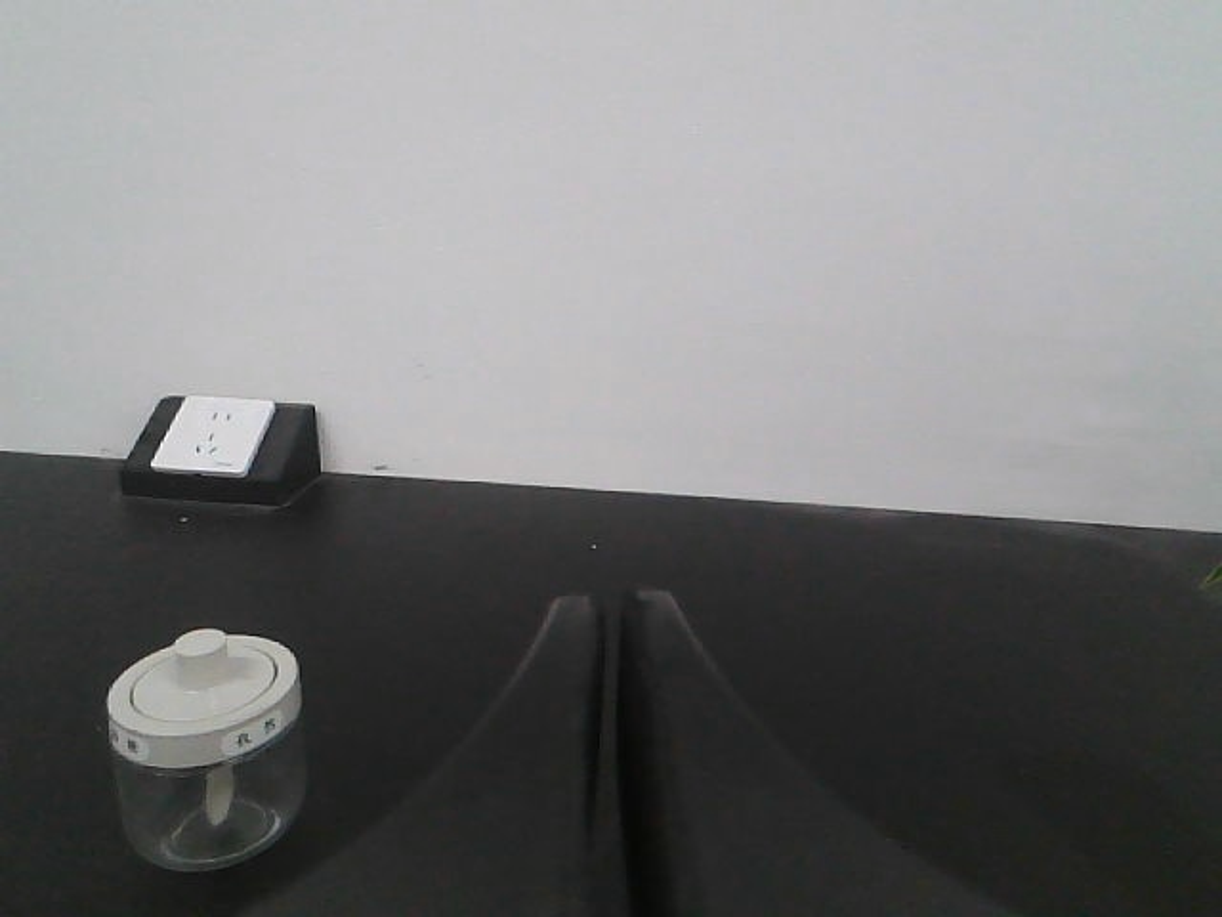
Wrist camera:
Is it false that the lid is closer to the camera than the wall socket?

no

To bring the wall socket to the middle of the view, should the viewport pan left or right?

left

One statement says the lid is right of the image centre; another says it is left. Which should be rejected, the second or the first?

the first

For someone facing the lens head-on, which arm, right or left, could reach the lid without crossing their body?

right

